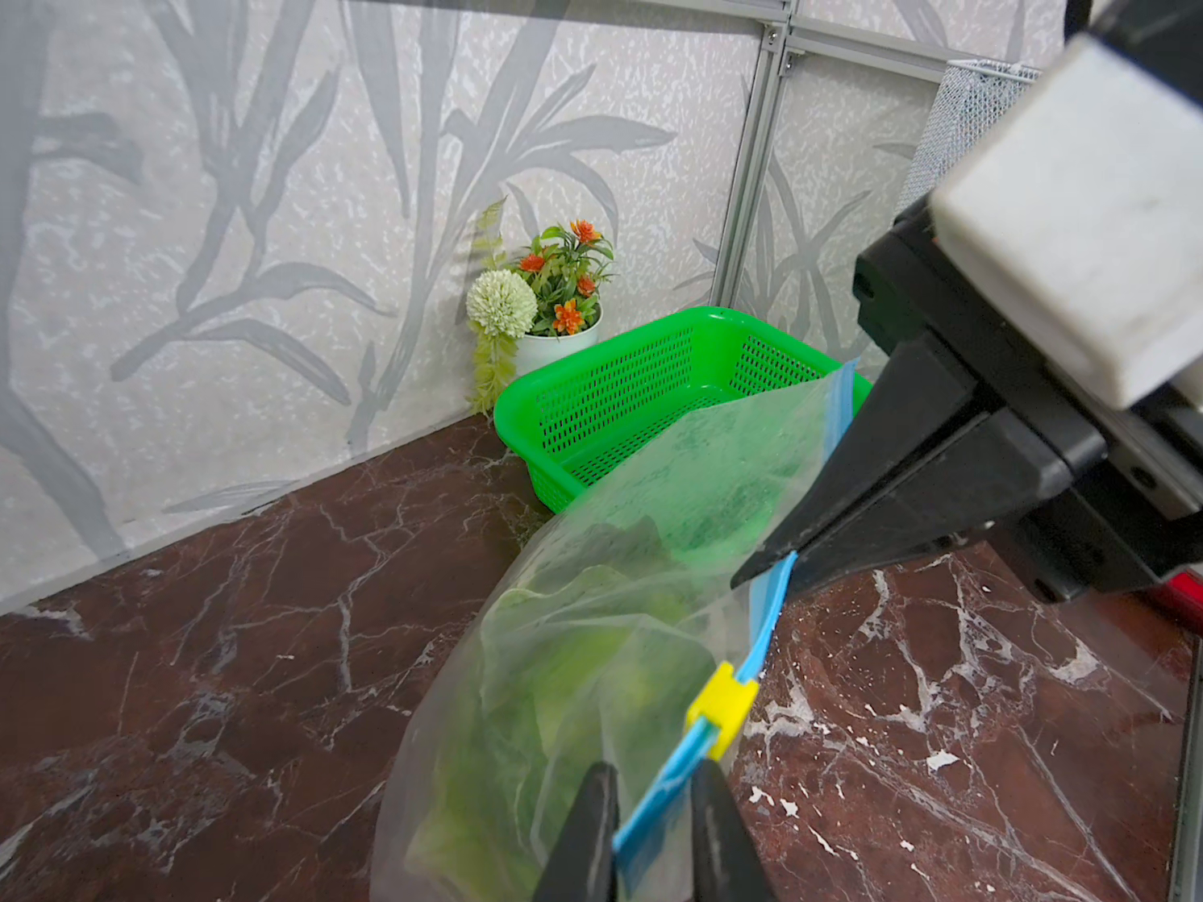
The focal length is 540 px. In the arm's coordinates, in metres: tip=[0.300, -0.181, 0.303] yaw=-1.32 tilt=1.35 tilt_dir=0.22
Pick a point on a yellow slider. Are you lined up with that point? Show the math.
Yellow slider: at (722, 700)
Spot straight below the gripper: (661, 787)
Error right in the picture ≈ 0.011 m
Error up in the picture ≈ 0.015 m
Picture right, in the arm's axes = (cos(yaw), sin(yaw)) = (cos(-1.32), sin(-1.32)) = (0.248, -0.969)
Picture up, in the arm's axes = (-sin(yaw), cos(yaw)) = (0.969, 0.248)
Move = error right × picture right + error up × picture up = 0.011 × (0.248, -0.969) + 0.015 × (0.969, 0.248) = (0.017, -0.007) m
New position = tip + move = (0.300, -0.181) + (0.017, -0.007) = (0.317, -0.188) m
Length of the move = √(0.017² + (-0.007)²) = 0.018 m
Lined up (within 0.02 m)? 0.018 < 0.02, so yes
